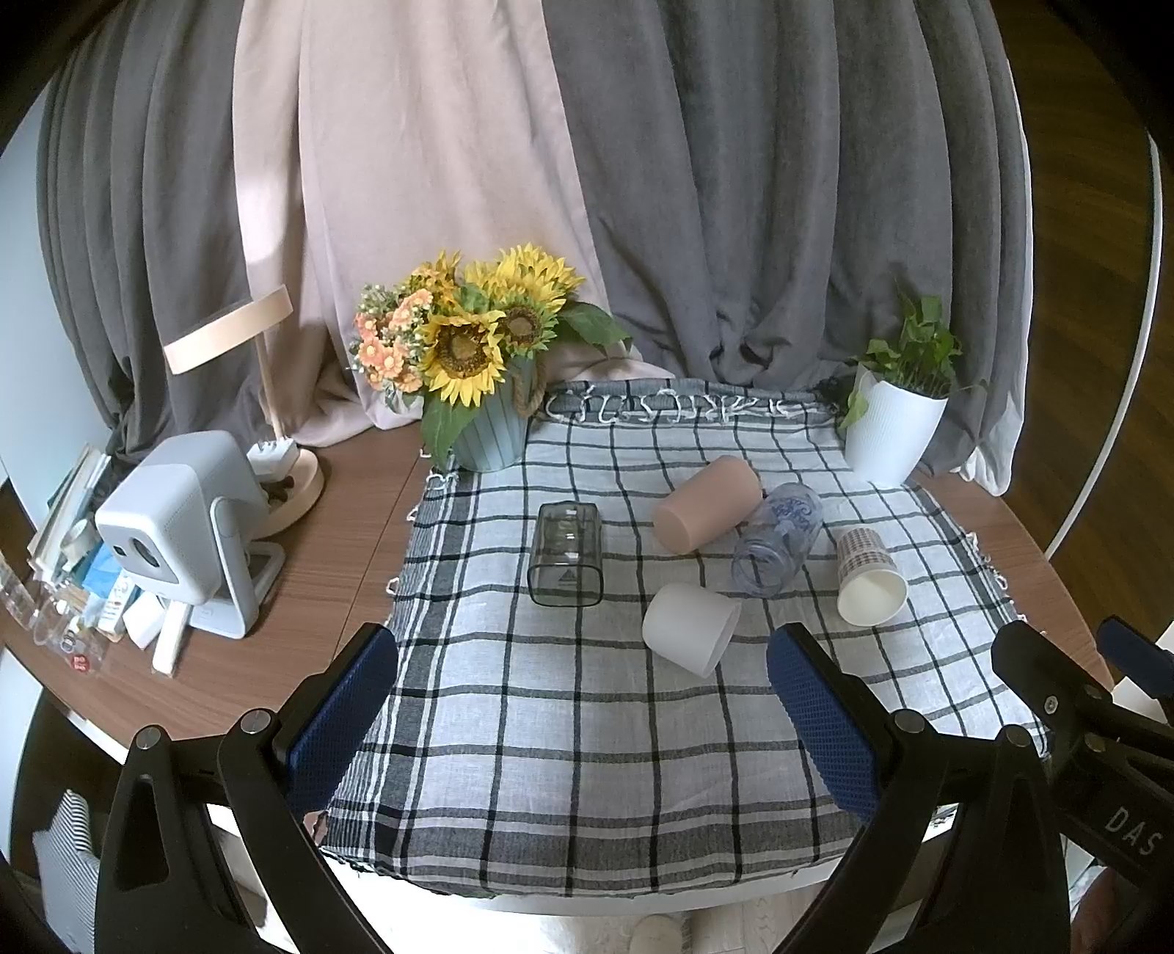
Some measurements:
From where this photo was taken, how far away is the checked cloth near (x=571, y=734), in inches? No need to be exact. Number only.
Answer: 12
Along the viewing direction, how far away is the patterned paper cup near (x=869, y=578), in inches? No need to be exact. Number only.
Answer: 14
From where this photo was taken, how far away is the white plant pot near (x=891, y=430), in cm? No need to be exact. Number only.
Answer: 48
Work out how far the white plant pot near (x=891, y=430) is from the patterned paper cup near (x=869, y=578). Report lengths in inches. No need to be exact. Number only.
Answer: 10
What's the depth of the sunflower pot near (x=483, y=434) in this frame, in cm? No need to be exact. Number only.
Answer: 54
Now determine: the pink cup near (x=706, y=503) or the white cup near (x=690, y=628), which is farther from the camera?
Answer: pink cup
